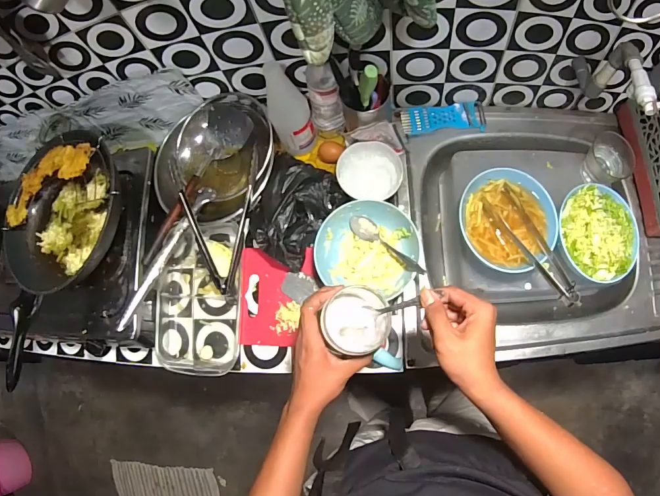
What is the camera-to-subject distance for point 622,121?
711 millimetres

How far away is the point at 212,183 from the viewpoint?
786 mm

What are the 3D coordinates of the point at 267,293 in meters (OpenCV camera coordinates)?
(-0.119, 0.085, 0.758)

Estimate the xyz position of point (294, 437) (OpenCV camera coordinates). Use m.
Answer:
(-0.046, 0.241, 0.479)

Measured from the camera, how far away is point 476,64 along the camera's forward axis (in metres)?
0.656

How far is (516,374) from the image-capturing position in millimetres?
1355

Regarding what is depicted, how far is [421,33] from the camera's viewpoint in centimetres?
58.7

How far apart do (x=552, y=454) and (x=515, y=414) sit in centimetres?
6.9

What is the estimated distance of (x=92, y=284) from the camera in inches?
27.23

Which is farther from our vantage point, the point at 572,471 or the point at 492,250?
the point at 492,250

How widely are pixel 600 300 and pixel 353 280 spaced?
0.567m

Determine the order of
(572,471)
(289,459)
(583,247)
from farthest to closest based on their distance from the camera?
1. (583,247)
2. (289,459)
3. (572,471)

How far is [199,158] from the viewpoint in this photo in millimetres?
783

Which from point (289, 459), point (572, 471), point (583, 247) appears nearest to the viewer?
point (572, 471)

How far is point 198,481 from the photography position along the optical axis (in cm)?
145.0

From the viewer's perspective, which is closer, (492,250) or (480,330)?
(480,330)

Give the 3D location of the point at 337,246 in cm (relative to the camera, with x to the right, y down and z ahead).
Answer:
(1.3, -0.4, 73.5)

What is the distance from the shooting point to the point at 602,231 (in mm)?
610

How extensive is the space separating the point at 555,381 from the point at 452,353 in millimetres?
1271

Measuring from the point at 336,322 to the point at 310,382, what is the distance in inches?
4.08

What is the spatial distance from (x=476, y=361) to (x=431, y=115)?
1.744 ft

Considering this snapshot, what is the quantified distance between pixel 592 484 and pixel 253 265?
2.203 feet
